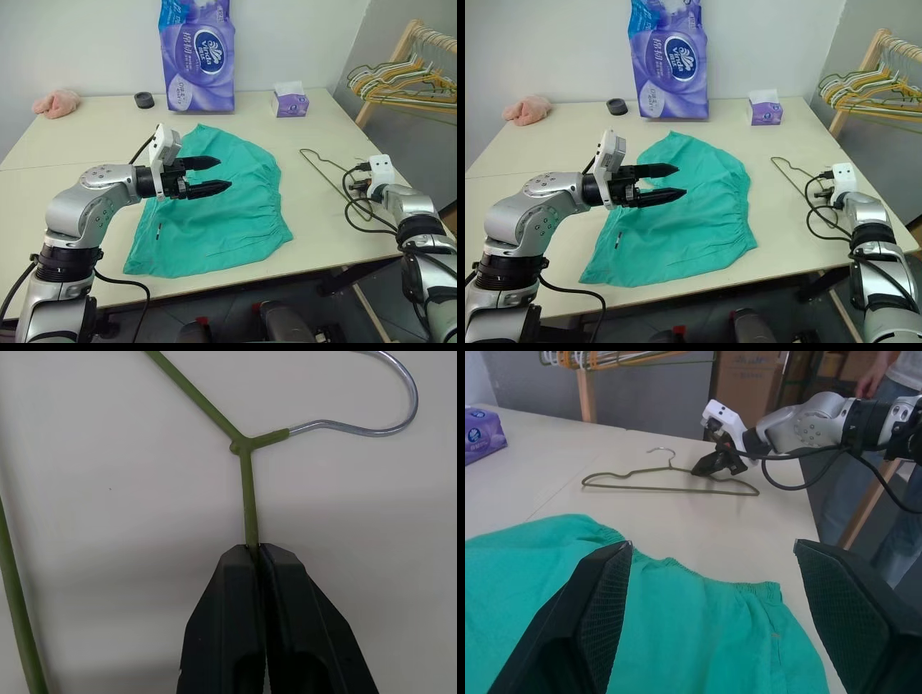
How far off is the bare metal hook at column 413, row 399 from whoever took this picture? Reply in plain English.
The bare metal hook at column 413, row 399 appears at a camera distance of 12.1 centimeters.
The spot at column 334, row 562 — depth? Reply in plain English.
The spot at column 334, row 562 appears at a camera distance of 10.5 centimeters.
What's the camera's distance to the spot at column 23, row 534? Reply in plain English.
The distance from the camera to the spot at column 23, row 534 comes out to 9.5 centimeters.
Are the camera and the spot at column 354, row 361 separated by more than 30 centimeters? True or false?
False
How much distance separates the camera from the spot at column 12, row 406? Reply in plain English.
Relative to the camera, the spot at column 12, row 406 sits at a depth of 10.1 centimeters.
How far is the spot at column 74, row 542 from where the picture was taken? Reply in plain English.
Looking through the camera, the spot at column 74, row 542 is about 9.6 centimeters away.
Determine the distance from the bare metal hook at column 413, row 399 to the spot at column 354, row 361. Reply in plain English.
The bare metal hook at column 413, row 399 and the spot at column 354, row 361 are 2.6 centimeters apart.
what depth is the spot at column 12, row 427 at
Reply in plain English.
Seen from the camera, the spot at column 12, row 427 lies at a depth of 10.0 centimeters.
